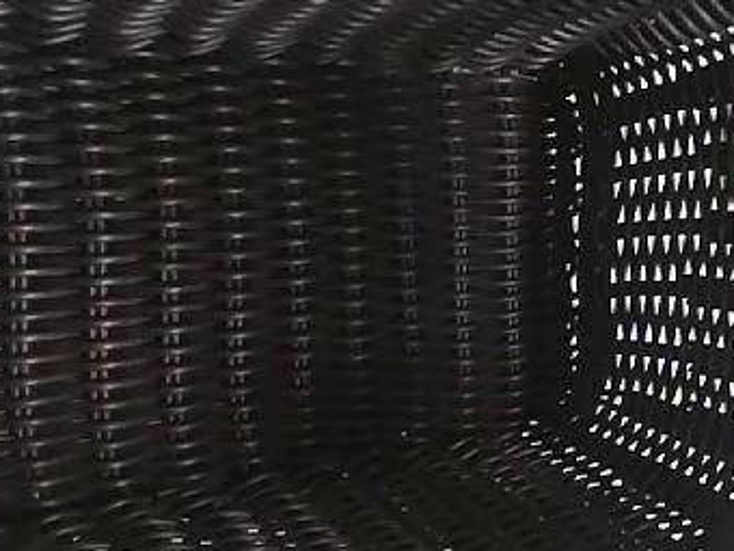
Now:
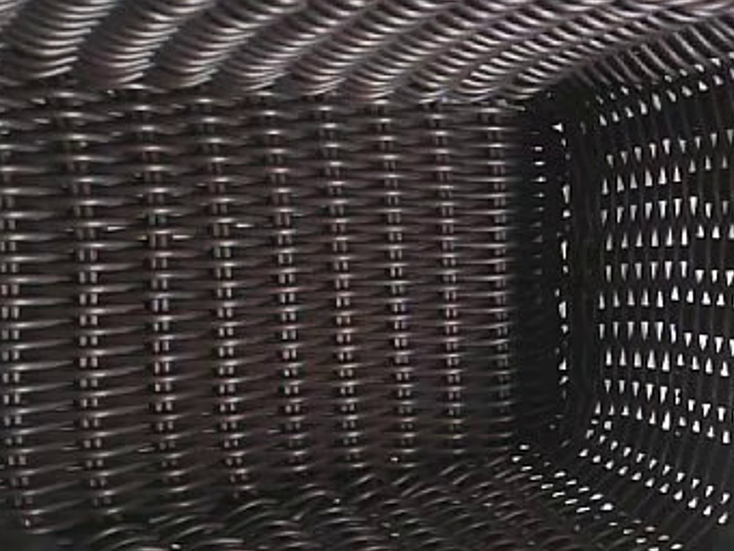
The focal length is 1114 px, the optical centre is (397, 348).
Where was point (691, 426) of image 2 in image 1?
[703, 402]
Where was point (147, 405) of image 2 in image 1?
[157, 377]
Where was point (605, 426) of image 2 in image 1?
[615, 402]
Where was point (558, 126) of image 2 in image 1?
[570, 96]
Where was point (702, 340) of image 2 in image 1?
[715, 314]
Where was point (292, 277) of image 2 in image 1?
[302, 249]
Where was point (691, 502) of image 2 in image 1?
[702, 478]
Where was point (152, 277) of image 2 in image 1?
[161, 248]
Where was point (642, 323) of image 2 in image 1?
[654, 297]
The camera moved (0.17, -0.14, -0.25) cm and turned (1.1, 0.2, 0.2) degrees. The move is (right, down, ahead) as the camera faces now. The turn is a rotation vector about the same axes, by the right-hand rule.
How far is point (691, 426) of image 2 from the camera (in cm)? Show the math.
Same point in image 1: (703, 402)
Lens distortion: small
With the camera's turn undone = (703, 402) rotated by (-1.1, -0.2, -0.2) degrees = (699, 422)
Shift in x = 699 - 691 = 8 px, too small to triangulate
Depth by eye: about 35.1 cm
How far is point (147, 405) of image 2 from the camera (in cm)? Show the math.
Same point in image 1: (157, 377)
Lens distortion: small
With the camera's turn undone = (157, 377) rotated by (-1.1, -0.2, -0.2) degrees = (153, 399)
Shift in x = 153 - 147 = 6 px, too small to triangulate
Depth by eye: about 30.8 cm
